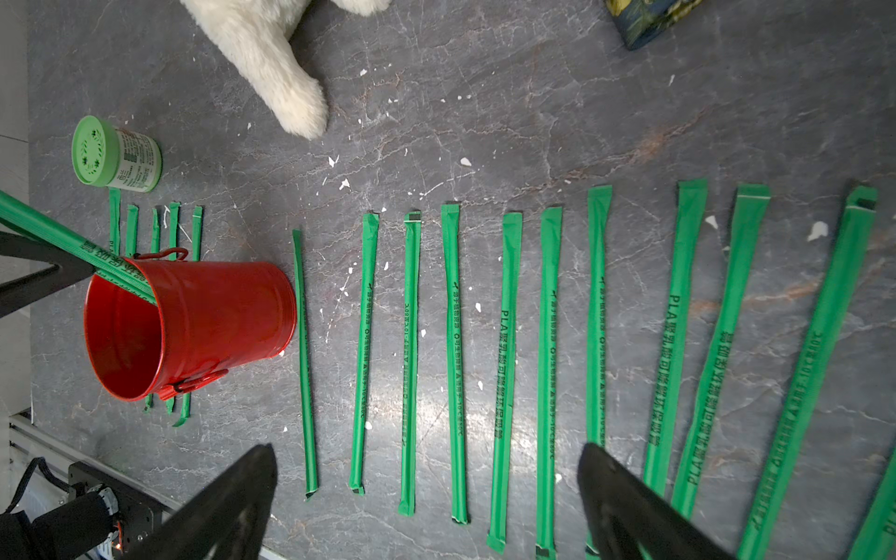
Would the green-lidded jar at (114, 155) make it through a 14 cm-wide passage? Yes.
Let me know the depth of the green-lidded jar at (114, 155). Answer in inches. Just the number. 12.9
